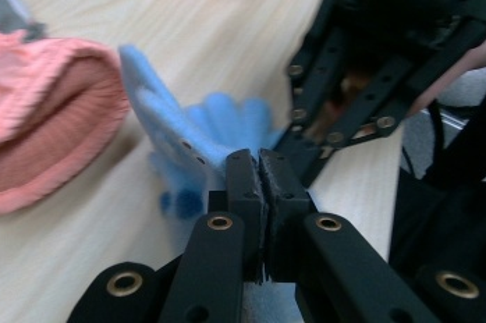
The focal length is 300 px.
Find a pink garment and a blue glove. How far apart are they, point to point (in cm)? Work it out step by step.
Pink garment: at (29, 103), depth ≈ 11.9 cm
Blue glove: at (197, 134), depth ≈ 10.7 cm
Gap across the image ≈ 6.9 cm
Depth gap = 11.9 - 10.7 = 1.2 cm
Straight-line distance = sqrt(gap across the image^2 + depth gap^2) = sqrt(6.9^2 + 1.2^2) = 7.0 cm
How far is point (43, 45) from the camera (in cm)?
13.7
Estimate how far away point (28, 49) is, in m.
0.137
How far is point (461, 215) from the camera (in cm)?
27.2
